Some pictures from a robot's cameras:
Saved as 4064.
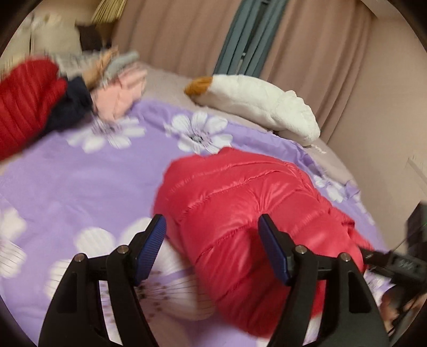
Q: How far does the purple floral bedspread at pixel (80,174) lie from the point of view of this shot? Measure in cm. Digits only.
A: 25.0
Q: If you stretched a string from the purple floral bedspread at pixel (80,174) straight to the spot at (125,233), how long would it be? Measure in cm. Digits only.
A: 17.2
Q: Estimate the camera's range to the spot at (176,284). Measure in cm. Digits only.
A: 17.2
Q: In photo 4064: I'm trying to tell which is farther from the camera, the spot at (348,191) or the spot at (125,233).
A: spot at (348,191)
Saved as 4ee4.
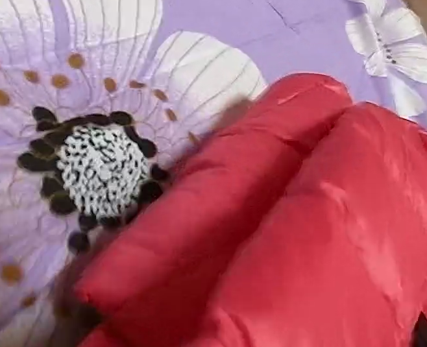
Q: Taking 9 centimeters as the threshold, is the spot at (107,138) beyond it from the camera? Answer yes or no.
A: yes
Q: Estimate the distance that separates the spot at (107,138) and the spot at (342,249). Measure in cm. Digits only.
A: 8.0
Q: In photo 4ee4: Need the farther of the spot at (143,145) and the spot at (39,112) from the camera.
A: spot at (143,145)
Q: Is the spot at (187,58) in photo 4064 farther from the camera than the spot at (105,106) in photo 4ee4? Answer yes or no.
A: yes
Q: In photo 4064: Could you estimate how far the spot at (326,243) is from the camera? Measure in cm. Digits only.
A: 9.8
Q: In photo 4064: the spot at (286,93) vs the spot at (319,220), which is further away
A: spot at (286,93)
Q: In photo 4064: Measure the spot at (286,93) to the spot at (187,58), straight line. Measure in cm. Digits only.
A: 88.4
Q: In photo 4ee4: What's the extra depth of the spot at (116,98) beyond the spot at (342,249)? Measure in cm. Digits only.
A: 5.0
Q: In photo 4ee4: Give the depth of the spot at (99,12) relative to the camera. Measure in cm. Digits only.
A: 13.9
